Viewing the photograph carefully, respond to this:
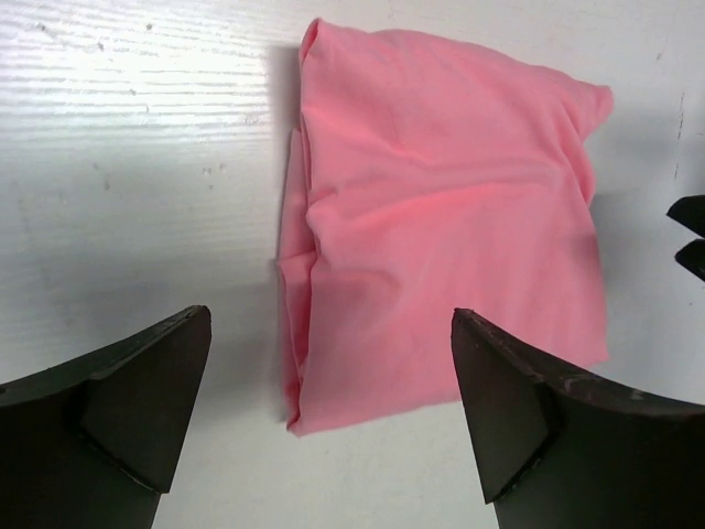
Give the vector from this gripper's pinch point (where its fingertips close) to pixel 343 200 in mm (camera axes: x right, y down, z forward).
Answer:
(5, -49, 55)

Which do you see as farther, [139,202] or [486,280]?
[486,280]

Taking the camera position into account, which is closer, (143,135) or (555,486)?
(555,486)

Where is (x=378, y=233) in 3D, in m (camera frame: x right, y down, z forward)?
(0.017, -0.018, 0.214)

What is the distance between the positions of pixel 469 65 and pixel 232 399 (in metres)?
0.21

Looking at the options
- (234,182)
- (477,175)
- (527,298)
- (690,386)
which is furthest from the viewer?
(690,386)

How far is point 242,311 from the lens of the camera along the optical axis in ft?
0.74

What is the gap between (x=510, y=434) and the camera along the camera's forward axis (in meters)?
0.10

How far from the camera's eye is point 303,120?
19.0 centimetres

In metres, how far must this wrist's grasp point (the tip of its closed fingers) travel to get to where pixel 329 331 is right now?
0.07

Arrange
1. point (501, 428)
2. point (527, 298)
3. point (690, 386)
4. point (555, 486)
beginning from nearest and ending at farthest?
point (555, 486), point (501, 428), point (527, 298), point (690, 386)

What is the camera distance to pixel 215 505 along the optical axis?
0.815 ft

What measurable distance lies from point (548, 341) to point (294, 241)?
17.9 cm

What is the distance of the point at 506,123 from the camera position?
232 millimetres

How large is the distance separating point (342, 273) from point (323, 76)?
8.9 cm

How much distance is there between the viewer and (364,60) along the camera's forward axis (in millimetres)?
186

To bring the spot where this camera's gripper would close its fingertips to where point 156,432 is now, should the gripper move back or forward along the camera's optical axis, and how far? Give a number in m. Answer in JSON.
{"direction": "back", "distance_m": 0.039}

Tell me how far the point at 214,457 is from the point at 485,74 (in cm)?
25.1

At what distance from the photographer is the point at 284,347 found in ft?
0.77

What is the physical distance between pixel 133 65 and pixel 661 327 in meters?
0.49

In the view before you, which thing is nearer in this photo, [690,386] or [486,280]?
[486,280]

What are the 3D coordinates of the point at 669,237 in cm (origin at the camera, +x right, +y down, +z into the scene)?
(29.5, -2.8, 38.8)

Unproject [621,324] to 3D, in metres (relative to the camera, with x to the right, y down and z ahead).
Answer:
(0.253, 0.051, 0.390)

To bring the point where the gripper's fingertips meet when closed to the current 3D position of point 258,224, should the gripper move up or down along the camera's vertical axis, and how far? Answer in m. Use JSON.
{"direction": "up", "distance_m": 0.039}

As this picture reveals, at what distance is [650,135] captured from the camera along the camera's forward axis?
338 mm

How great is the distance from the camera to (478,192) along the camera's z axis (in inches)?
9.36

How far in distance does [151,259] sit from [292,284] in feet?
0.22
